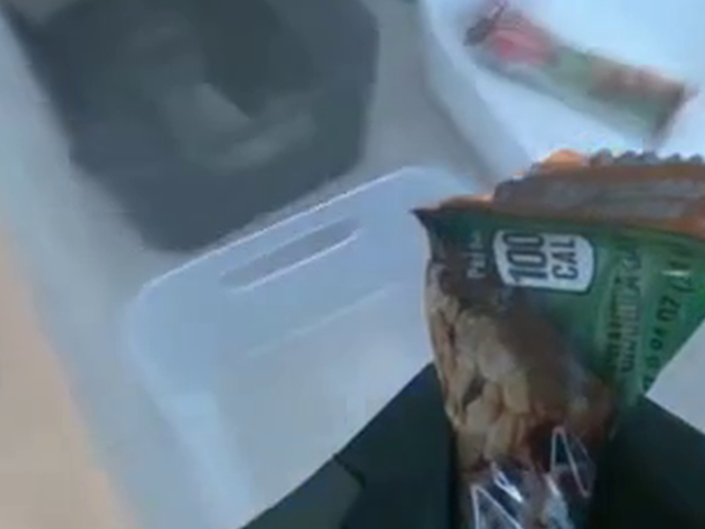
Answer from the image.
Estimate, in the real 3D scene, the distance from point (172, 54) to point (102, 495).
23.8 centimeters

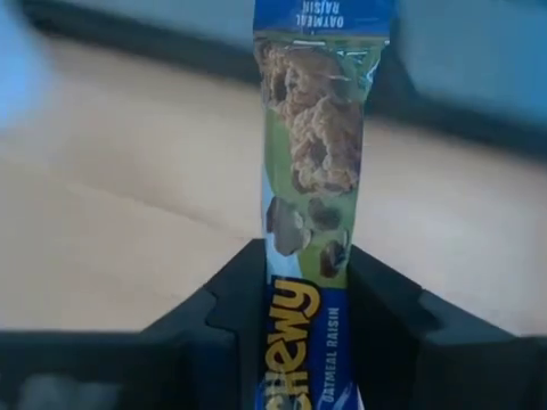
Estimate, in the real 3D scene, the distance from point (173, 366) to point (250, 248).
6.5 centimeters

